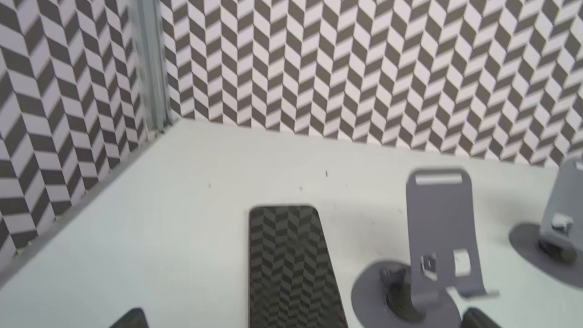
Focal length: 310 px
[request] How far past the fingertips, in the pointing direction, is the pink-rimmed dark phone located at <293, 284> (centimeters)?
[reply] 11.8 centimeters more.
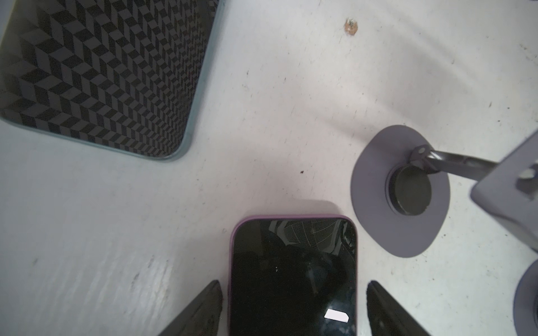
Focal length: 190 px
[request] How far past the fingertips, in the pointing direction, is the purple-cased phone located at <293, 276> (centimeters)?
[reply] 0.8 centimeters more.
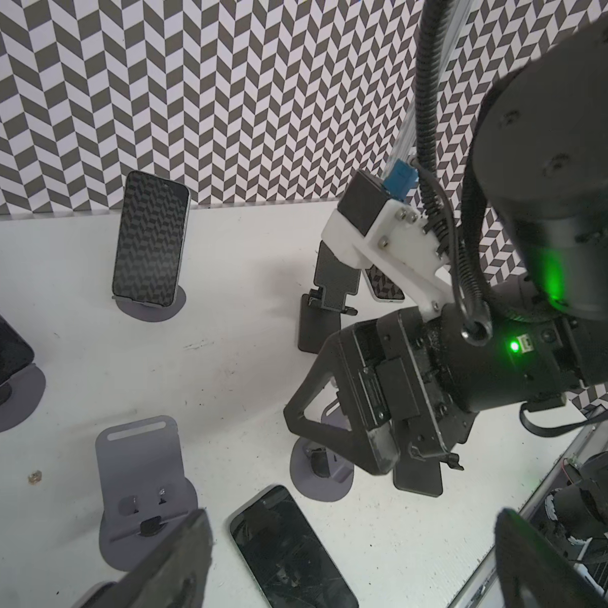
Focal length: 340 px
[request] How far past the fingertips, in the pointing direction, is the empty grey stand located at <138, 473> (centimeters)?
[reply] 14.5 centimeters more.
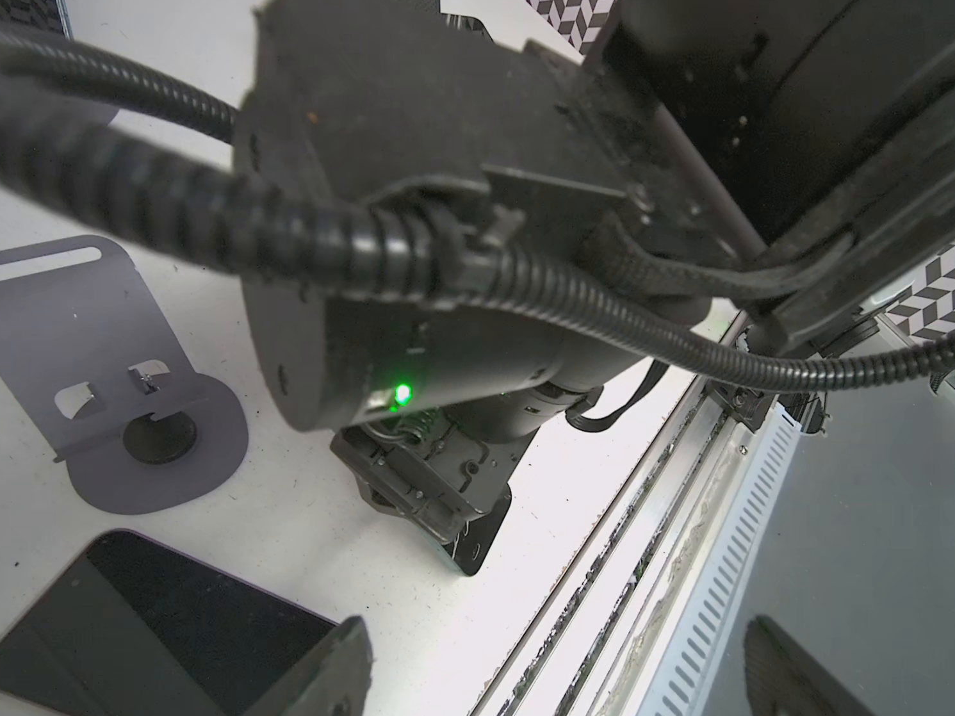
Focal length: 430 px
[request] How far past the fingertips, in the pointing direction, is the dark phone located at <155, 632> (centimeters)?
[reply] 8.5 centimeters more.
